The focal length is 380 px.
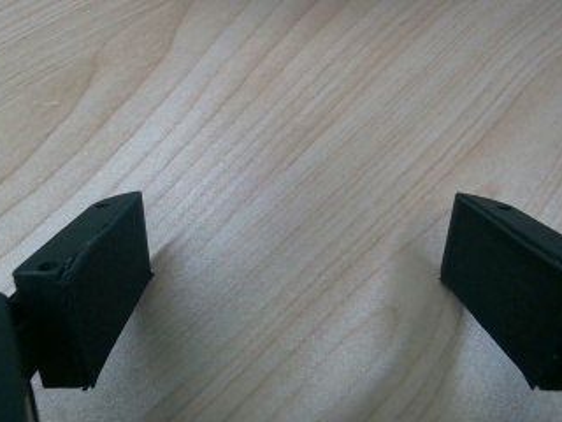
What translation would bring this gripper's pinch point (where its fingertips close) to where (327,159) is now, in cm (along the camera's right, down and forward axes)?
(1.0, -2.4, 0.5)

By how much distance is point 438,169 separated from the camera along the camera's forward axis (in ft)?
0.391

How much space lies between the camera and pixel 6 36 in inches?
5.46

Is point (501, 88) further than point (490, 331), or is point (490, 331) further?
point (501, 88)

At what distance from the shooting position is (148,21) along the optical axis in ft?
0.473

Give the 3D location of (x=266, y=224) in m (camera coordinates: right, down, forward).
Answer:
(-0.004, 0.004, 0.109)

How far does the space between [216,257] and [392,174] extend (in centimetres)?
5.8

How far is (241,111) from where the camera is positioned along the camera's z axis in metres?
0.126

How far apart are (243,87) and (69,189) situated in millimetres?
65

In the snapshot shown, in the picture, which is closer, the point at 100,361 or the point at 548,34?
the point at 100,361

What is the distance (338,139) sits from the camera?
123 millimetres

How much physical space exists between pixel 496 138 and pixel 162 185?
107 mm

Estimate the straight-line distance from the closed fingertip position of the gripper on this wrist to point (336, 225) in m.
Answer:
0.012

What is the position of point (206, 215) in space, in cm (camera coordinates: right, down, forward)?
(-2.2, 0.1, 10.9)

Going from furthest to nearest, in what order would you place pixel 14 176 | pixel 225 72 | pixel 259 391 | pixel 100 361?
pixel 225 72, pixel 14 176, pixel 259 391, pixel 100 361

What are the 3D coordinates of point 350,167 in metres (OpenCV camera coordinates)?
(0.021, -0.013, 0.118)

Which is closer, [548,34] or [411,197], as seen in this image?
[411,197]

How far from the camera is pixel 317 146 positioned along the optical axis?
121 mm

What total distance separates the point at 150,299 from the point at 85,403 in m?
0.027

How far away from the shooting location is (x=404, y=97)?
13.2 centimetres

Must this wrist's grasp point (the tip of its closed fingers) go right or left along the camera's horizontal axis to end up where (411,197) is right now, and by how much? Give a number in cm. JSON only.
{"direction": "right", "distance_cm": 3.4}

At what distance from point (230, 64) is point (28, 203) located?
3.16 inches

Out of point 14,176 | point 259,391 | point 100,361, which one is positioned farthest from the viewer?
point 14,176

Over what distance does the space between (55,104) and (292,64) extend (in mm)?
83

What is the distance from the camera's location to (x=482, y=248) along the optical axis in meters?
0.078

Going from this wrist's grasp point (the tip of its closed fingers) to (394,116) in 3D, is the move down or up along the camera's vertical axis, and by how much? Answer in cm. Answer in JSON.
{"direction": "up", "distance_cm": 3.9}

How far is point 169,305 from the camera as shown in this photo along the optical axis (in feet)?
0.320
